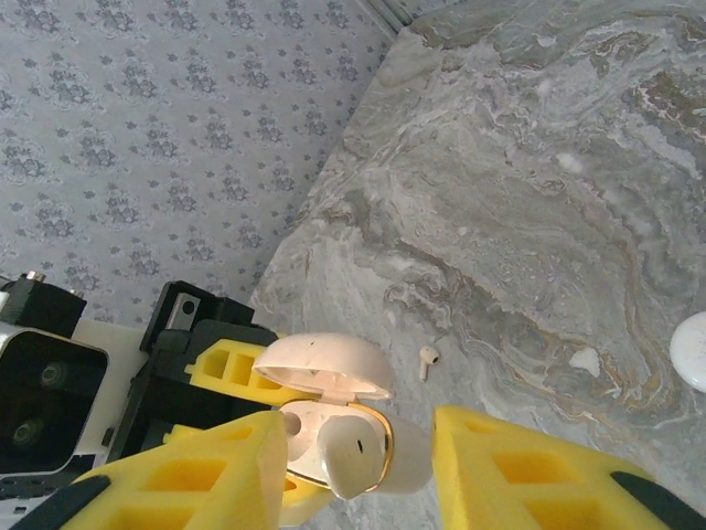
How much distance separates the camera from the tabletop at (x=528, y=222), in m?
0.383 m
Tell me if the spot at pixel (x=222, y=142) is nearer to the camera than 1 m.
Yep
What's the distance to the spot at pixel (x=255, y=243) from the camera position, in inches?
29.4 in
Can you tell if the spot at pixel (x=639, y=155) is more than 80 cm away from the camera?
Nope
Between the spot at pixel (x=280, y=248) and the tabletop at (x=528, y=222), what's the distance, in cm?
43.5 cm
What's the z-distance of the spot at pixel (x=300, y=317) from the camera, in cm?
58.4 cm
